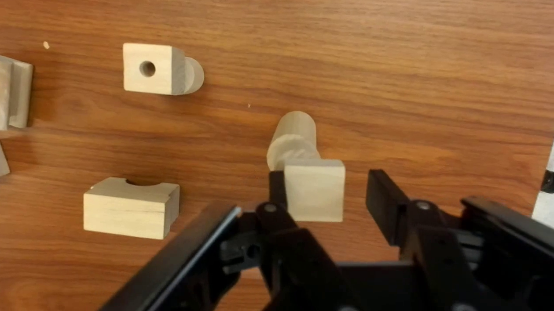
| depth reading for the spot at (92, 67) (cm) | 26.2 |
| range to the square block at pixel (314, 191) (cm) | 16.0 |
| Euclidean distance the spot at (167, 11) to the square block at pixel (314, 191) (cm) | 18.9 |
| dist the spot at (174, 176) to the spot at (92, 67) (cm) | 11.0 |
